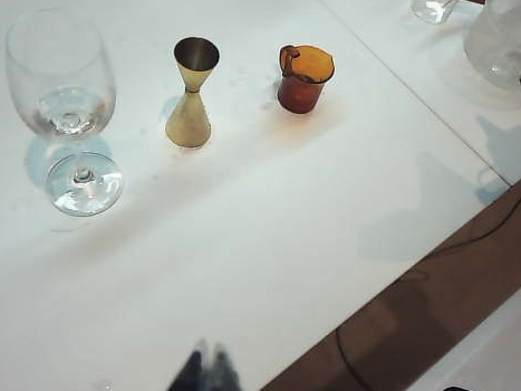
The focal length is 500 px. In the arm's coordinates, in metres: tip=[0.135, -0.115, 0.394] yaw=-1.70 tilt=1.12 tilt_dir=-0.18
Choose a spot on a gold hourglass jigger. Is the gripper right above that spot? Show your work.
Gold hourglass jigger: pixel (192, 94)
Going straight down, the gripper lands: below the picture
Offset right in the picture ≈ -0.030 m
Offset up in the picture ≈ 0.337 m
Picture right, in the arm's axes = (cos(yaw), sin(yaw)) = (cos(-1.70), sin(-1.70)) = (-0.129, -0.992)
Picture up, in the arm's axes = (-sin(yaw), cos(yaw)) = (0.992, -0.129)
Move = offset right × picture right + offset up × picture up = -0.030 × (-0.129, -0.992) + 0.337 × (0.992, -0.129) = (0.338, -0.014) m
Target = tip + move = (0.135, -0.115) + (0.338, -0.014) = (0.473, -0.129) m
Distance to move = √(0.338² + (-0.014)²) = 0.338 m
Lined up (within 0.02 m)? 0.338 ≥ 0.02, so no
